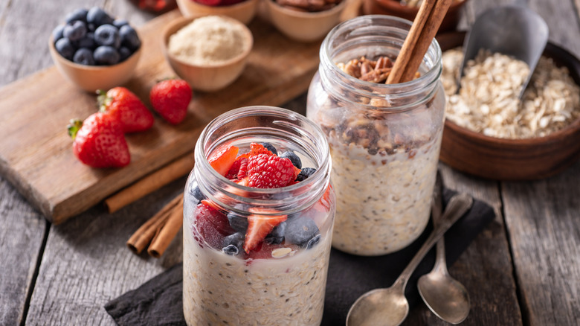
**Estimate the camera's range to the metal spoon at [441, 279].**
0.547 m

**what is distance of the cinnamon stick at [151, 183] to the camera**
0.603 m

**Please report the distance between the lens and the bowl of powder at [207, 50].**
0.642 m

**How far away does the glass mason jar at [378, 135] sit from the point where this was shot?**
0.508 m

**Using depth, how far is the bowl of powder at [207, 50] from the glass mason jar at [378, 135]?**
0.184 m

